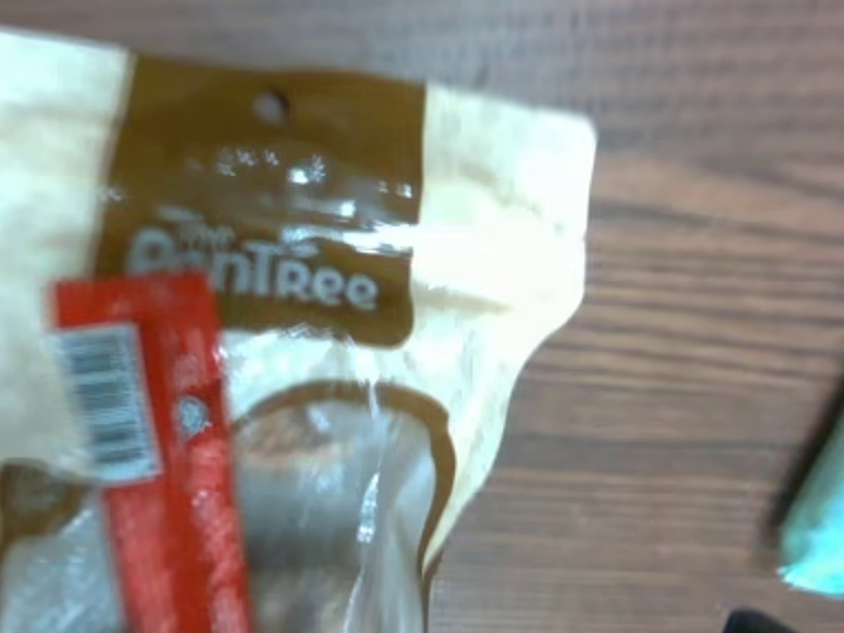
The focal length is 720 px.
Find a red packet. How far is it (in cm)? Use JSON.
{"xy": [137, 326], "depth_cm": 14.6}
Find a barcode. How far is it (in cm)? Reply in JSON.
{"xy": [97, 348], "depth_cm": 14.6}
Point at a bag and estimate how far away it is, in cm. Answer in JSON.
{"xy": [368, 201], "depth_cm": 16.4}
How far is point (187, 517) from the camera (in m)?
0.155
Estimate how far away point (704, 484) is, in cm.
19.8
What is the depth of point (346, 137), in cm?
16.6
